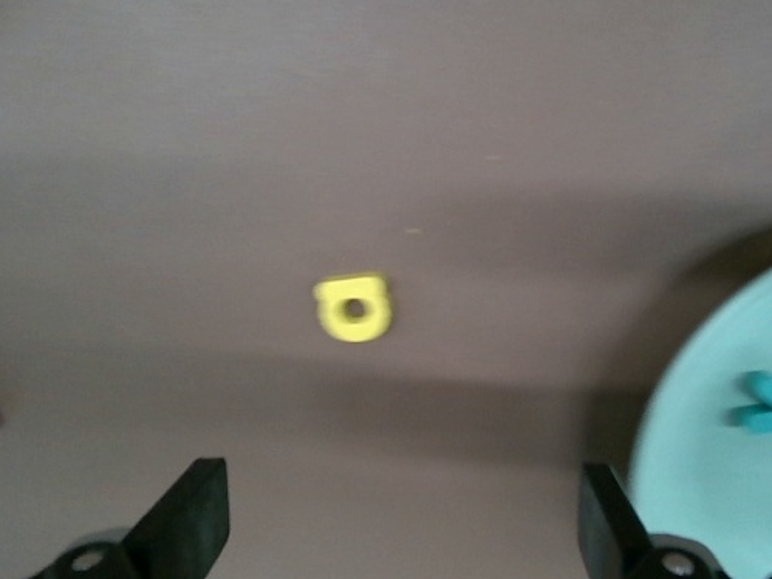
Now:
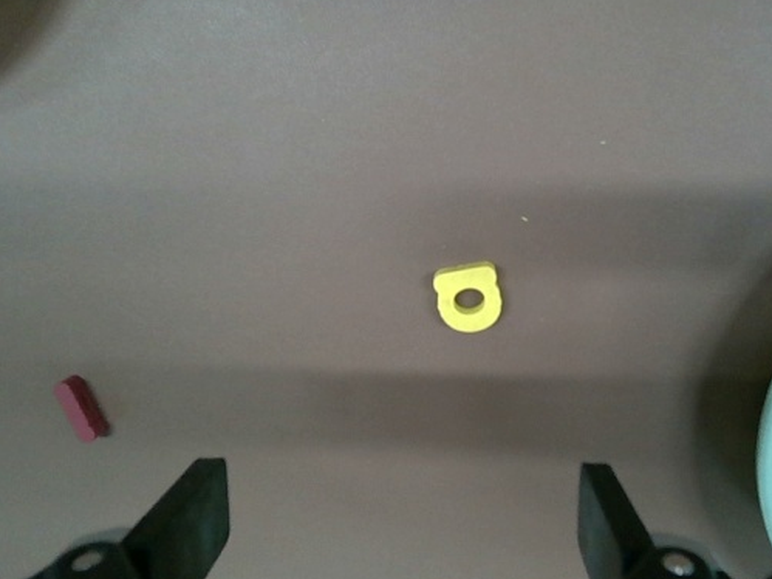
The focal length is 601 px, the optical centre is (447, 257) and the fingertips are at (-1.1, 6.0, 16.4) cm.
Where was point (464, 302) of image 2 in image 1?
[352, 311]
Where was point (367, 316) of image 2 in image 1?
[254, 321]
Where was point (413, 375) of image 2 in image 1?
[300, 380]
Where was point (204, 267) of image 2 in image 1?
[95, 262]
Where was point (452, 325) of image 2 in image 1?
[338, 334]
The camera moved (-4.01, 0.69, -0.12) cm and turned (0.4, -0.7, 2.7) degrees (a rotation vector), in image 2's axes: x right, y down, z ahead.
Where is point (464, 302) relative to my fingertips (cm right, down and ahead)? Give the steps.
Same point in image 1: (352, 311)
Lens distortion: small
With the camera's turn undone = (352, 311) rotated by (-0.4, 0.7, -2.7) degrees = (362, 319)
Parallax in x = 362 - 464 = -102 px
Pixels from centre = 362 - 447 = -85 px
Depth = (focal length × move right - pixels from centre × move ahead) / parallax = (601 × (-4.01) - (-85) × (-0.12)) / (-102) = (-2410.01 - 10.2) / (-102) = -2420.21 / (-102) = 23.7 cm
Right of the camera = (x - centre x) × depth / focal length = (464 - 447) × 23.7 / 601 = 0.7 cm
Down from the camera = (y - centre y) × depth / focal length = (302 - 257) × 23.7 / 601 = 1.8 cm
Offset = (right, down, depth) - fingertips = (0.7, 1.8, 23.7) - (-1.1, 6.0, 16.4) = (1.8, -4.2, 7.3) cm
Between the fingers? no
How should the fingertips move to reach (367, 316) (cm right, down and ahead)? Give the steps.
Same point in image 1: (254, 321)
Lens distortion: small
With the camera's turn undone = (254, 321) rotated by (-0.4, 0.7, -2.7) degrees = (265, 334)
Parallax in x = 265 - 367 = -102 px
Pixels from centre = 265 - 447 = -182 px
Depth = (focal length × move right - pixels from centre × move ahead) / parallax = (601 × (-4.01) - (-182) × (-0.12)) / (-102) = (-2410.01 - 21.84) / (-102) = -2431.85 / (-102) = 23.8 cm
Right of the camera = (x - centre x) × depth / focal length = (367 - 447) × 23.8 / 601 = -3.2 cm
Down from the camera = (y - centre y) × depth / focal length = (316 - 257) × 23.8 / 601 = 2.3 cm
Offset = (right, down, depth) - fingertips = (-3.2, 2.3, 23.8) - (-1.1, 6.0, 16.4) = (-2.1, -3.7, 7.4) cm
Between the fingers? no
